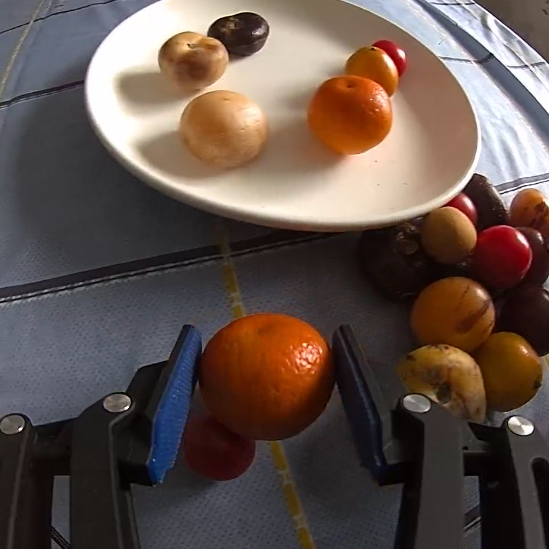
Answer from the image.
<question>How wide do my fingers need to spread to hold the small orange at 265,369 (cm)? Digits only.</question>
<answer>4.1</answer>
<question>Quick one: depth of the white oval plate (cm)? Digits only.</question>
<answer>18.9</answer>
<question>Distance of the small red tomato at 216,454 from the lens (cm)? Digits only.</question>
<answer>10.6</answer>
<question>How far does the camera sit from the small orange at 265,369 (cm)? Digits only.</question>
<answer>9.7</answer>
